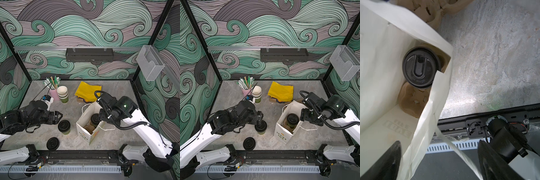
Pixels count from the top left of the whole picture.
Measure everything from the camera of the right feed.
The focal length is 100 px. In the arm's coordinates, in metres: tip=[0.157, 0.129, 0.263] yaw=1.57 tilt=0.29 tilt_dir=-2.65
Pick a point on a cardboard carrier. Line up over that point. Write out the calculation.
Cardboard carrier: at (412, 101)
Going straight down, the gripper lands at: (448, 87)
Gap right in the picture ~ -0.122 m
Gap up in the picture ~ -0.044 m
Picture right, in the arm's axes = (cos(yaw), sin(yaw)) = (cos(1.57), sin(1.57)) = (0.001, 1.000)
Picture up, in the arm's axes = (-sin(yaw), cos(yaw)) = (-1.000, 0.001)
Move = gap right * picture right + gap up * picture up = -0.122 * (0.001, 1.000) + (-0.044) * (-1.000, 0.001) = (0.044, -0.122) m
Target = tip + move = (0.157, 0.129) + (0.044, -0.122) = (0.201, 0.007) m
Length of the move = sqrt(0.044**2 + (-0.122)**2) = 0.130 m
Lined up before moving (within 0.02 m)? 0.130 >= 0.02, so no
